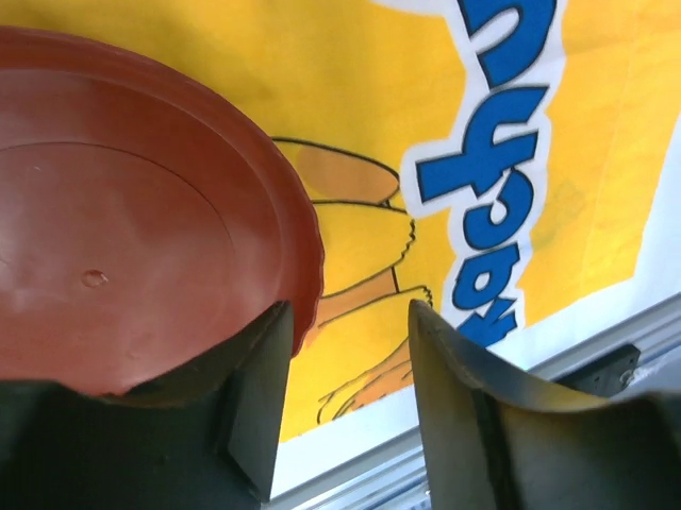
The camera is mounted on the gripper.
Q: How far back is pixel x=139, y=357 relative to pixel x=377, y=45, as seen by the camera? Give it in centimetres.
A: About 3.7 cm further away.
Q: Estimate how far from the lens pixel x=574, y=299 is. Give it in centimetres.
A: The depth is 30.0 cm.
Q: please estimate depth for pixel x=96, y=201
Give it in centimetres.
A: About 14.1 cm.
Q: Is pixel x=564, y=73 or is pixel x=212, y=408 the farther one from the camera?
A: pixel x=564, y=73
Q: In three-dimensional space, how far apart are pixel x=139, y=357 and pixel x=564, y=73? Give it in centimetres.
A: About 22.9 cm, straight-line.
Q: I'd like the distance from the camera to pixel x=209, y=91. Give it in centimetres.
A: 13.4 cm.
